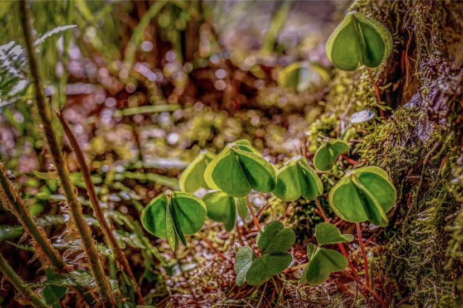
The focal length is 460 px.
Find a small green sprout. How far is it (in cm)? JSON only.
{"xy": [240, 171], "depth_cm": 14.0}
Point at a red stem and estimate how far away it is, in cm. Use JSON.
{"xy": [338, 244], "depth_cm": 14.1}
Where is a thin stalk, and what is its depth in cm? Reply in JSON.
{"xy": [98, 209], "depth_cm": 15.1}
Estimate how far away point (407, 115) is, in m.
0.148
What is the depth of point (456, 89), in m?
0.125
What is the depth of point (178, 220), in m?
0.145
